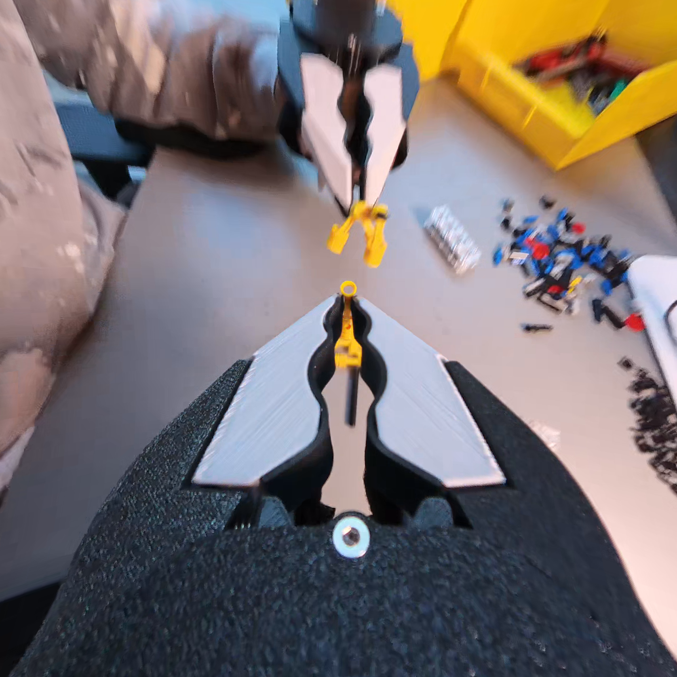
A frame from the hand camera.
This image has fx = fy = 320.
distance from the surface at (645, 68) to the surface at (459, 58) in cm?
~27.6 centimetres
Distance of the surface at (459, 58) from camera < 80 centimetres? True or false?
True
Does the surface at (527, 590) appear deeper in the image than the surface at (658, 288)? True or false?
False
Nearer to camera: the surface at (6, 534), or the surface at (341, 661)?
The surface at (341, 661)
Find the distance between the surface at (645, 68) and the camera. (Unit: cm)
~41.7 centimetres
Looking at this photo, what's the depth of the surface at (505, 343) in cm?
~27.7 centimetres
